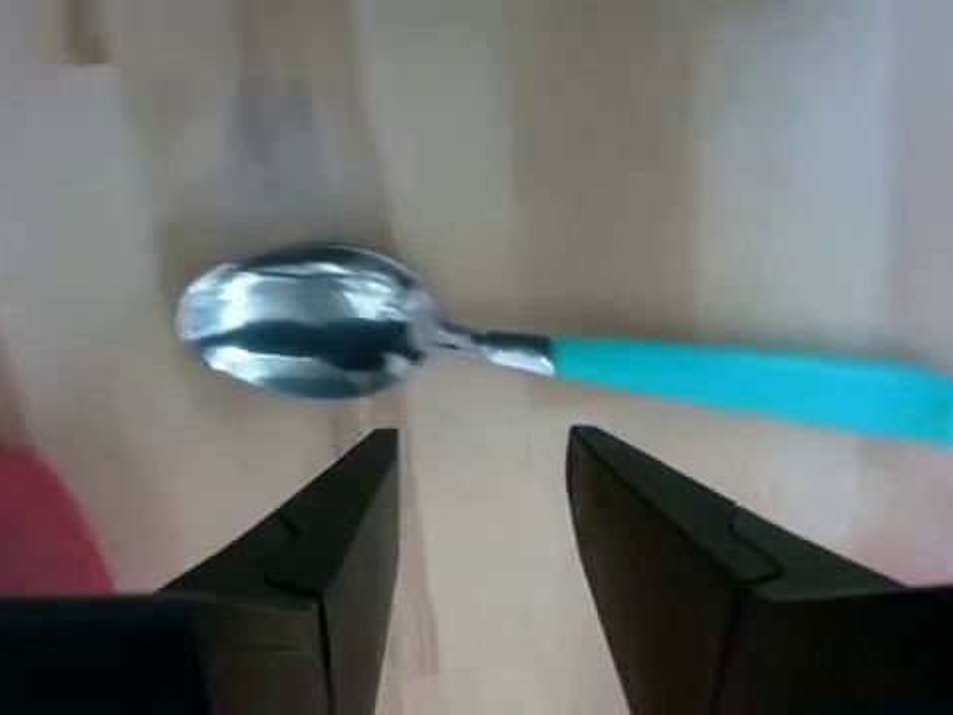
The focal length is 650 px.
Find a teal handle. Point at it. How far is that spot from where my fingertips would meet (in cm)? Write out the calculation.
Where the fingertips would meet: at (498, 462), depth ≈ 10.9 cm
Teal handle: at (890, 400), depth ≈ 16.2 cm
Forward = object depth - fingertip depth = 16.2 - 10.9 = 5.3 cm
Right of the fingertips ≈ 10.5 cm
Down from the fingertips ≈ -0.6 cm
Straight-line distance = √(forward² + right² + down²) = √(5.3² + 10.5² + (-0.6)²) = 11.8 cm
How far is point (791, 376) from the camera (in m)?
0.16
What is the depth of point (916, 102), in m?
0.15
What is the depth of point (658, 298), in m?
0.16
